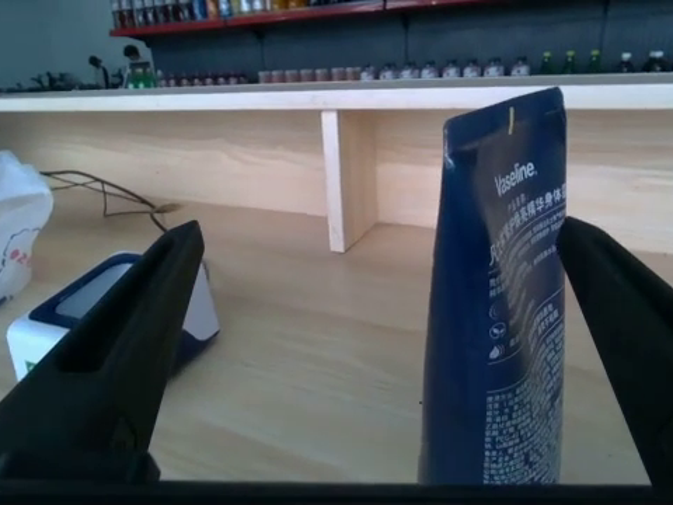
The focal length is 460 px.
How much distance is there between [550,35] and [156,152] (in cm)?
161.4

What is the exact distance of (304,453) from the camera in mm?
257

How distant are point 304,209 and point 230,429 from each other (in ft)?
1.175

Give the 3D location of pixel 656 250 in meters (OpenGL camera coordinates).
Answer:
(0.315, 0.002, -0.437)

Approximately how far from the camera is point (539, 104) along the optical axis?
14.3cm

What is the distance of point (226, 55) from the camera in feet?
7.495

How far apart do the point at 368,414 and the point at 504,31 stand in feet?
6.160

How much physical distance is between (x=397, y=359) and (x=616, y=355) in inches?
9.03

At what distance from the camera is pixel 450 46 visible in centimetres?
187.3

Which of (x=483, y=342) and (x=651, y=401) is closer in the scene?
(x=651, y=401)

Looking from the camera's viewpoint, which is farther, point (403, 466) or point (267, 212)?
point (267, 212)

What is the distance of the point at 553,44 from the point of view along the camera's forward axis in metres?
1.699

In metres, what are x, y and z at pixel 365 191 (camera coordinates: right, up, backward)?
(0.033, 0.069, -0.521)

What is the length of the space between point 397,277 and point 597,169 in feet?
0.730

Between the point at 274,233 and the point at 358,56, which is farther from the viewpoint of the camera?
the point at 358,56

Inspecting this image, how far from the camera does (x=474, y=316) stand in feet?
0.410

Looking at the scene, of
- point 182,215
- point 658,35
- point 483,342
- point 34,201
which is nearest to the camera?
point 483,342

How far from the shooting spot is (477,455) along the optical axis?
140mm

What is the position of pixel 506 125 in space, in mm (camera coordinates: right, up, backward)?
(49, 37, -130)

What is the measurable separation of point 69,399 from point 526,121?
0.136 metres

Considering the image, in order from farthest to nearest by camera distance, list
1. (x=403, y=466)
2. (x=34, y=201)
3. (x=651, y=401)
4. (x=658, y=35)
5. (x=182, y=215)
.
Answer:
(x=658, y=35), (x=182, y=215), (x=34, y=201), (x=403, y=466), (x=651, y=401)

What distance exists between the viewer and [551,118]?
149 millimetres

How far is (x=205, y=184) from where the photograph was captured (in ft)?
2.194
